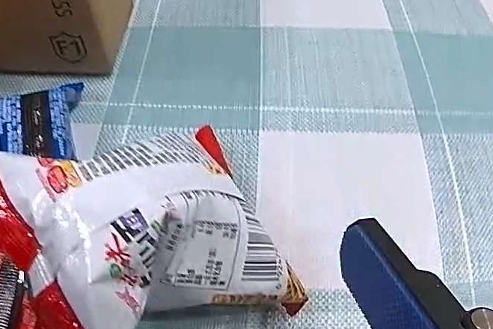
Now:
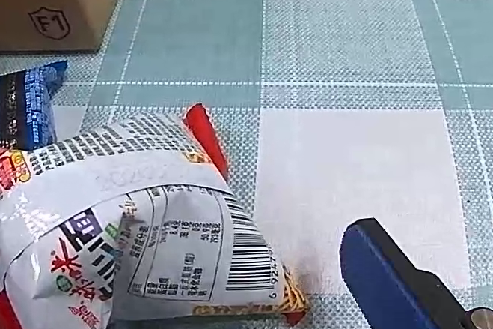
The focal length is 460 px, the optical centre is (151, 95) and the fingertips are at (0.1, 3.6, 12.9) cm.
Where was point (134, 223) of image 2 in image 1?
[172, 220]
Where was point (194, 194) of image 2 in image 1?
[217, 198]
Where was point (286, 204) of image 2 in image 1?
[282, 215]
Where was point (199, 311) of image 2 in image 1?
[217, 299]
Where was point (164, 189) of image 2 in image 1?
[194, 193]
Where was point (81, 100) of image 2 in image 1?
[96, 119]
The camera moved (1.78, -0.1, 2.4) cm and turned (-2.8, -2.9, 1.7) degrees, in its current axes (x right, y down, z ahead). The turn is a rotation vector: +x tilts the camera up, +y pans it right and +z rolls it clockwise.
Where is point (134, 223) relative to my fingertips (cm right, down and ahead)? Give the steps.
Same point in image 1: (172, 220)
Lens distortion: small
Corrected for the turn = (172, 220) rotated by (2.8, 2.9, -1.7) degrees = (198, 196)
Disparity in x = 198 - 134 = 64 px
Pixels from centre = 198 - 151 = 47 px
Depth = (focal length * move right - pixels from centre * move ahead) / disparity = (460 * 1.78 - 47 * 2.4) / 64 = (818.8 - 112.8) / 64 = 706 / 64 = 11.0 cm
Right of the camera = (x - centre x) * depth / focal length = (134 - 151) * 11.0 / 460 = -0.4 cm
Down from the camera = (y - centre y) * depth / focal length = (223 - 95) * 11.0 / 460 = 3.1 cm
Offset = (right, down, depth) - fingertips = (-0.4, 3.1, 11.0) - (0.1, 3.6, 12.9) = (-0.5, -0.5, -1.9) cm
If I closed now, would that point be between the fingertips? yes
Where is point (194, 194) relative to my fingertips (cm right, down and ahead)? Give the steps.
Same point in image 1: (217, 198)
Lens distortion: small
Corrected for the turn = (217, 198) rotated by (2.8, 2.9, -1.7) degrees = (243, 173)
Disparity in x = 243 - 194 = 49 px
Pixels from centre = 243 - 151 = 92 px
Depth = (focal length * move right - pixels from centre * move ahead) / disparity = (460 * 1.78 - 92 * 2.4) / 49 = (818.8 - 220.8) / 49 = 598 / 49 = 12.2 cm
Right of the camera = (x - centre x) * depth / focal length = (194 - 151) * 12.2 / 460 = 1.1 cm
Down from the camera = (y - centre y) * depth / focal length = (194 - 95) * 12.2 / 460 = 2.6 cm
Offset = (right, down, depth) - fingertips = (1.1, 2.6, 12.2) - (0.1, 3.6, 12.9) = (1.0, -1.0, -0.7) cm
If I closed now, would that point be between the fingertips? maybe
